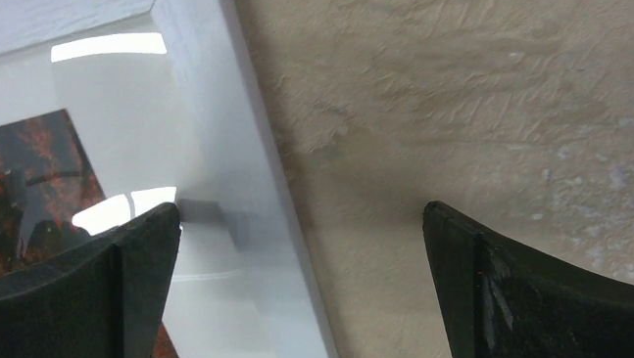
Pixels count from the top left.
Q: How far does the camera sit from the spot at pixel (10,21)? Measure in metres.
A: 0.134 metres.
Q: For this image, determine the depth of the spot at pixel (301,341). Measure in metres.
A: 0.177 metres.
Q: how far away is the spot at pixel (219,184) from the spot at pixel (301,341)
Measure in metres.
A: 0.075 metres.
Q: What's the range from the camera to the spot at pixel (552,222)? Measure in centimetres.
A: 15.2 centimetres.
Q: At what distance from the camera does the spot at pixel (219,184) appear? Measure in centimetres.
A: 15.3 centimetres.
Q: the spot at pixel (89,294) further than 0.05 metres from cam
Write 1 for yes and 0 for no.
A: 1
